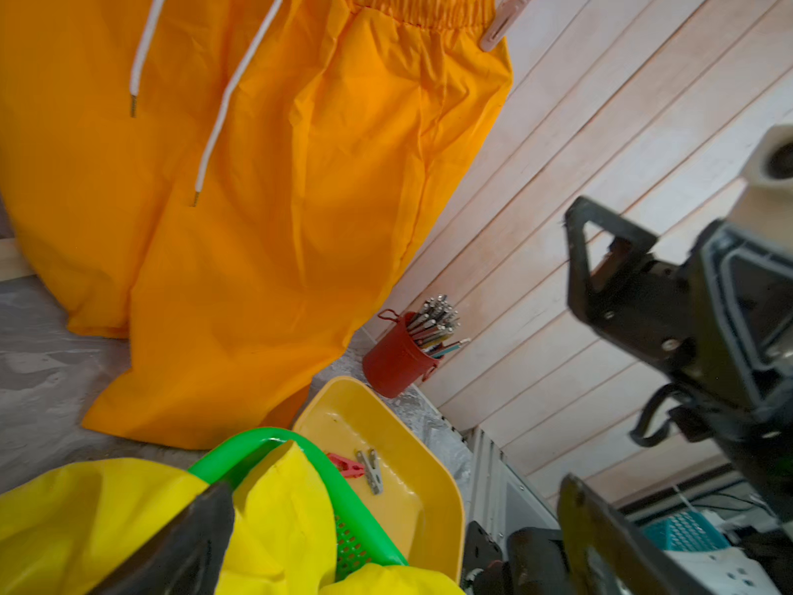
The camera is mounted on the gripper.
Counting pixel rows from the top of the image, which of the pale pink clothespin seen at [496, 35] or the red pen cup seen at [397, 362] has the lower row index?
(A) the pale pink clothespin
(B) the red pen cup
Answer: A
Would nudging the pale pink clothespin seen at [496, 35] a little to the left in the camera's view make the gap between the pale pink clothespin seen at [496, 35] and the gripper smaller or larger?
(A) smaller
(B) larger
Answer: A
